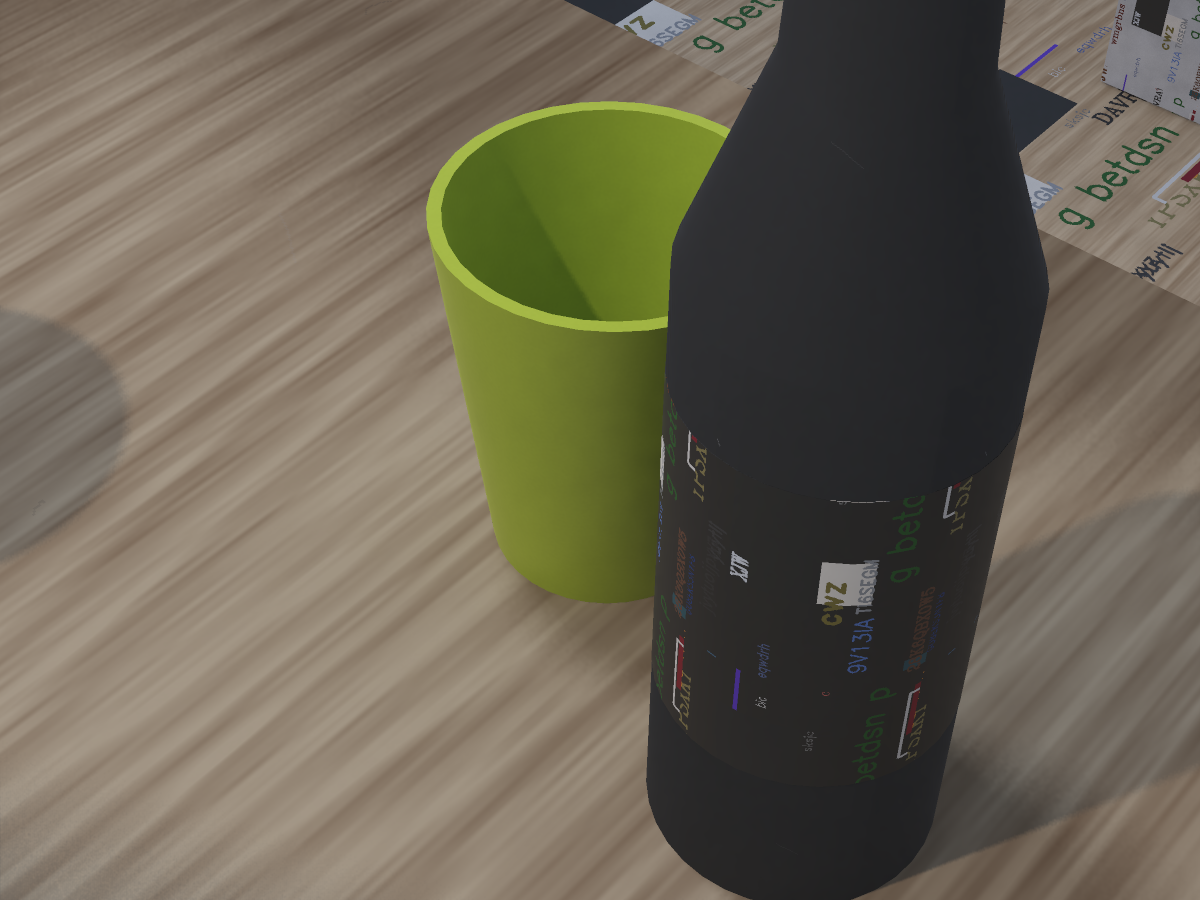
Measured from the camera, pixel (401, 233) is 54.5 cm away.
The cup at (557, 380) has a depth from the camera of 39.4 cm.
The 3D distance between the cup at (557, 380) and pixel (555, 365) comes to 0.4 cm.
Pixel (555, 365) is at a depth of 39.0 cm.
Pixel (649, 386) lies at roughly 39.4 cm from the camera.
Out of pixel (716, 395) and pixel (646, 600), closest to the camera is pixel (716, 395).
